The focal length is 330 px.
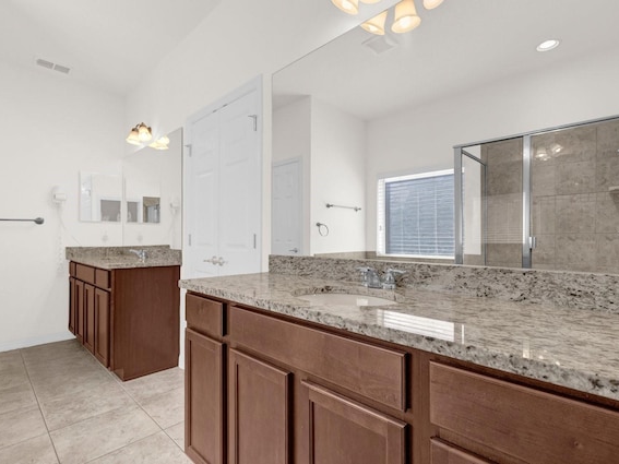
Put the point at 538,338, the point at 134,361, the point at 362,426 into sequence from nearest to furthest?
1. the point at 538,338
2. the point at 362,426
3. the point at 134,361

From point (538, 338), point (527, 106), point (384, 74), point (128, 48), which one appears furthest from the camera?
point (128, 48)

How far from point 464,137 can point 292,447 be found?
1.18 m

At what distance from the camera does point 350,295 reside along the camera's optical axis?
1.39 metres

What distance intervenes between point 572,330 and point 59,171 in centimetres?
429

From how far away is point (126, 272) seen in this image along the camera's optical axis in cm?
246

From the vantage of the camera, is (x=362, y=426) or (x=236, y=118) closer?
(x=362, y=426)

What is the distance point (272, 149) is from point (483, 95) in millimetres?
1174

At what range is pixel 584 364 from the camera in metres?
0.53

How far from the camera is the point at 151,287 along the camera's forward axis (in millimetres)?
2594

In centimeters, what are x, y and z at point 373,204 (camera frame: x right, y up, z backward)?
(28, 12, -143)

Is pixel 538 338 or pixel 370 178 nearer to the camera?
pixel 538 338

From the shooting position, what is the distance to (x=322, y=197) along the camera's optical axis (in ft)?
5.47

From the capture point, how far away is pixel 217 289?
128 centimetres

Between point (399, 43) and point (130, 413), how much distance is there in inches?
98.4

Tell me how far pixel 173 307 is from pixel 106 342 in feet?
1.68

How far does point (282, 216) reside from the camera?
190 cm

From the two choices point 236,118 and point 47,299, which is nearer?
point 236,118

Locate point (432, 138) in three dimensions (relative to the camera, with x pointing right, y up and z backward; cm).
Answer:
(47, 36, -125)

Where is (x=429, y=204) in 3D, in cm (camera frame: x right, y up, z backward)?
(46, 11, -126)

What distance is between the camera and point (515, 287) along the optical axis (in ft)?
3.43

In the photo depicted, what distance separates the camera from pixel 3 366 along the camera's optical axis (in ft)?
8.94

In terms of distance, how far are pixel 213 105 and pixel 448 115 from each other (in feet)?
5.80
